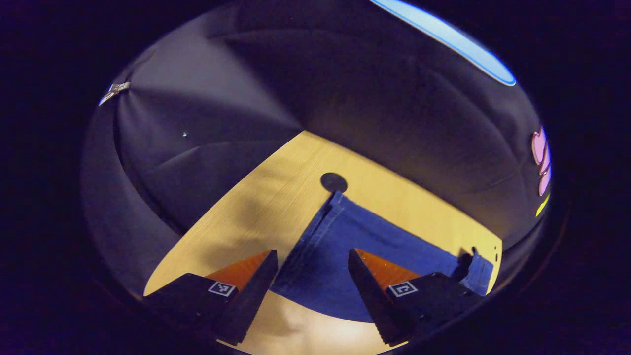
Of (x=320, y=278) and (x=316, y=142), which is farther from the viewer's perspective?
(x=316, y=142)

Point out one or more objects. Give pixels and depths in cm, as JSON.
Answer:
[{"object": "jeans", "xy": [345, 246], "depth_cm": 21.8}, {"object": "table", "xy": [236, 217], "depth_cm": 21.7}]

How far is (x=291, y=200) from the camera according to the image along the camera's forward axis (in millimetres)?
261

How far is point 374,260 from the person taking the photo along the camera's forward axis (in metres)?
0.11

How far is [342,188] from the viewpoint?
0.30 metres

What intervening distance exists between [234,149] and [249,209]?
0.25 m

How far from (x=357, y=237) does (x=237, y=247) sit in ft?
0.60

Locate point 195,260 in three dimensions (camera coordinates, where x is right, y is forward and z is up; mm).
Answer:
(-170, 147, -130)

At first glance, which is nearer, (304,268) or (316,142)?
(304,268)

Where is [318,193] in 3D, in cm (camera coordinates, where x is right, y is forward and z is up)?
(0.6, 28.4, -2.7)

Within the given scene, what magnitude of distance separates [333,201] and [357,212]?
0.05 m

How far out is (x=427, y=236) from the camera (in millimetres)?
258

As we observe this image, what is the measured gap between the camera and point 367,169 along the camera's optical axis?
0.35 m

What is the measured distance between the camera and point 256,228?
21.4 cm

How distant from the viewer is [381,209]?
28.5 cm

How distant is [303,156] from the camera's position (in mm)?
343

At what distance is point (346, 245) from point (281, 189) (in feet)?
0.50

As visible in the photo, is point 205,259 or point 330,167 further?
point 330,167
